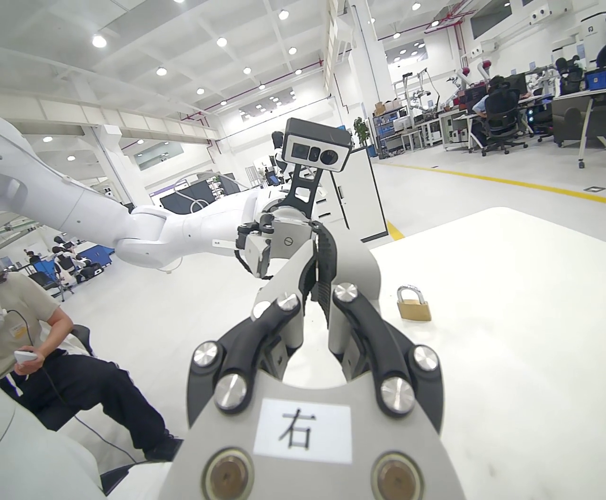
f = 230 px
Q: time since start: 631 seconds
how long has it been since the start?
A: 631 seconds
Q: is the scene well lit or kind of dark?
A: it's brightly lit, with rows of ceiling lights on.
Q: Distance of the point at (305, 236) from the lens (meters)? Leave out the unit.
A: 0.233
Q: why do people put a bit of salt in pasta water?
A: it seasons the pasta while it cooks.
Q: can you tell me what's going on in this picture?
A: a robot gripper points out over a white surface with a padlock on it, with another white robot arm and some seated people in a big bright workspace.
Q: Could you estimate how far the small brass padlock at (414, 307) is from the camera (meters)? Leave out the unit.
A: 0.337
